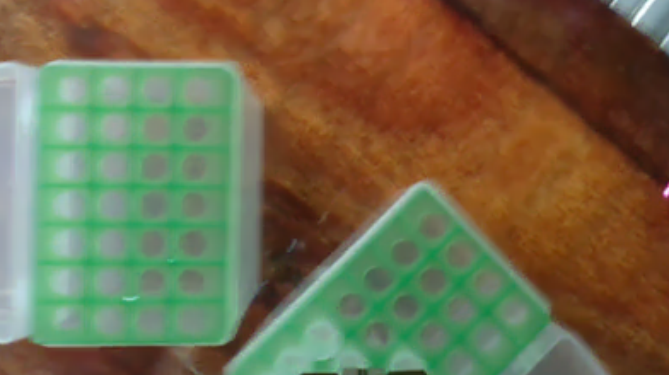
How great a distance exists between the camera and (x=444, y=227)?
1.119 ft

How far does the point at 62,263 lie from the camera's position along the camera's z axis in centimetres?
34.3

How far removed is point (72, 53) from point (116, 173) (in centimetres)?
16.4

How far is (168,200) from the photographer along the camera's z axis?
344 mm

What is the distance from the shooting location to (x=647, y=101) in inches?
18.49

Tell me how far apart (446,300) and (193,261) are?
0.113m

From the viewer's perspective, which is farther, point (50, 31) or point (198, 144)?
point (50, 31)

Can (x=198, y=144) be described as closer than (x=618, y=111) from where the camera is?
Yes

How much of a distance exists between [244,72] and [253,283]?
12.8cm

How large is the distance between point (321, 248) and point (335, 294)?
13.2 centimetres

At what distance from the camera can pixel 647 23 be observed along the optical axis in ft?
1.540

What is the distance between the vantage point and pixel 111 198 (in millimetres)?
344

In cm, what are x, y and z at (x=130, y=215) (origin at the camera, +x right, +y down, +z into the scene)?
(-8.9, 1.2, 34.4)

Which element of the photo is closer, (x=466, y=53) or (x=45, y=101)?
(x=45, y=101)

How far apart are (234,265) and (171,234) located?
31 mm

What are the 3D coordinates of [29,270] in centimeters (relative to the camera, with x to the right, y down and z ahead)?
(-13.1, 3.6, 34.4)

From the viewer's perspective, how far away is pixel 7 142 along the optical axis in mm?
425

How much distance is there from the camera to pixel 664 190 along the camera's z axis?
1.543ft

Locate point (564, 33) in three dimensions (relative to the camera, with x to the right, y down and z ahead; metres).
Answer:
(0.142, -0.096, 0.470)

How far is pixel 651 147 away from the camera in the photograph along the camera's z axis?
18.51 inches

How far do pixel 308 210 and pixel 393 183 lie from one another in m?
0.055
